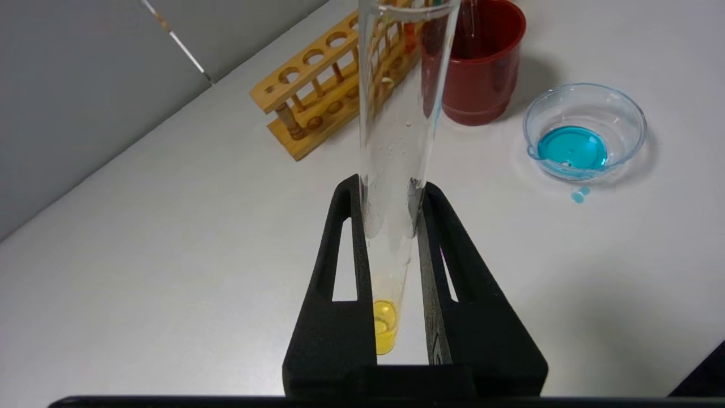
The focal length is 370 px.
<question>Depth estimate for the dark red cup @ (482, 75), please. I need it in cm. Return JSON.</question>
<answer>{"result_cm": 30.6}</answer>
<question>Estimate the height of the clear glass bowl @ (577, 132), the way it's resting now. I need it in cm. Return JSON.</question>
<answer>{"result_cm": 2.6}</answer>
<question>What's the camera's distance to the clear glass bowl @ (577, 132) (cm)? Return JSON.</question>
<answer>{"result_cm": 33.7}</answer>
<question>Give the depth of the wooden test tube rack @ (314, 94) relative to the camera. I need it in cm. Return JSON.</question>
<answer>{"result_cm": 43.8}</answer>
